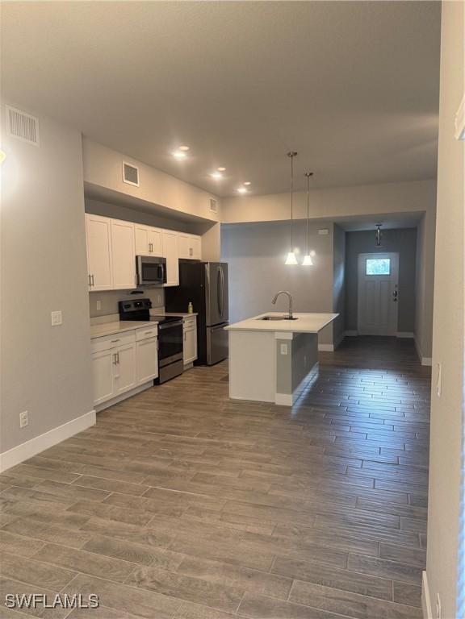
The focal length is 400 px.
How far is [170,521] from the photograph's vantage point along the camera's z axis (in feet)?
7.96

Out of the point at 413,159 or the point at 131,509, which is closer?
the point at 131,509

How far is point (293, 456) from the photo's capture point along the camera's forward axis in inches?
129

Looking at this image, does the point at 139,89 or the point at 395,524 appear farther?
the point at 139,89

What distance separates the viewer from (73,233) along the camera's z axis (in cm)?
386

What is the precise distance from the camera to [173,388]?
5.39 m

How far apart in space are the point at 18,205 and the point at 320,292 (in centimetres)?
574

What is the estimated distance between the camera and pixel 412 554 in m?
2.12

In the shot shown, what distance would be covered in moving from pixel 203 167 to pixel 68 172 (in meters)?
1.96

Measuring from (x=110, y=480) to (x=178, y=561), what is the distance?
3.43 ft

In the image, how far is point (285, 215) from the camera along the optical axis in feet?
23.1

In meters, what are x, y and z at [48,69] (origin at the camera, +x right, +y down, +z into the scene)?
(-1.26, -1.65, 2.76)

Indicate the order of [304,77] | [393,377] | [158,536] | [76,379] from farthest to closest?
[393,377]
[76,379]
[304,77]
[158,536]

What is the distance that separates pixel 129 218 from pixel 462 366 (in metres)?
5.34

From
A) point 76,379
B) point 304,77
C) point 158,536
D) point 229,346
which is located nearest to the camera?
point 158,536

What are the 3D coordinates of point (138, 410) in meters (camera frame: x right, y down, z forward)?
(-1.05, 1.13, 4.49)

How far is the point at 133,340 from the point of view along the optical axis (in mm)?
4887

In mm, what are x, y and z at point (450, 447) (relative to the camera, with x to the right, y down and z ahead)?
(675, 430, 1247)

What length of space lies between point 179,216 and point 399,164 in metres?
3.29

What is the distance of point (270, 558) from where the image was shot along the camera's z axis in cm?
210

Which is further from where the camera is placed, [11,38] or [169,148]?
[169,148]

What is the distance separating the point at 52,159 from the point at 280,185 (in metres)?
3.77

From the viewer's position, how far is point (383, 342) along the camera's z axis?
8.91 metres
